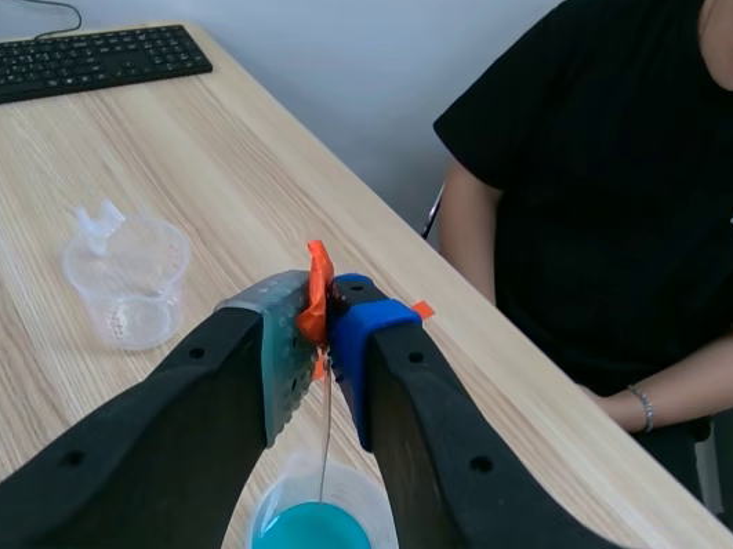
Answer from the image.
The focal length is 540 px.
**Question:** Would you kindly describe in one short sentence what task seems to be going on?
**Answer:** The gripper seems to be stirring blue liquid in a cup with a thin stick.

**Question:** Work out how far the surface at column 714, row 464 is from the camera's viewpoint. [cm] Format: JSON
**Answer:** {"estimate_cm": 129.5}

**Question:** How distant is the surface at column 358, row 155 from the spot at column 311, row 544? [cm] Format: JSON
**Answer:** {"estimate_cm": 77.9}

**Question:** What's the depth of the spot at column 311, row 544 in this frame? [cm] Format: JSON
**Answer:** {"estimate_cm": 37.1}

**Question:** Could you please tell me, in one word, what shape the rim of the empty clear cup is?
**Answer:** Round

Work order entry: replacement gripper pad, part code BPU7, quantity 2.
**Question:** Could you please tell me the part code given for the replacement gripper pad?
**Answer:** Part code BPU7

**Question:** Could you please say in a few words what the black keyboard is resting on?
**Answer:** On the wooden table

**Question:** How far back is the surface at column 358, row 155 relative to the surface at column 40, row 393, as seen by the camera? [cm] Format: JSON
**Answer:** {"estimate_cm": 60.4}

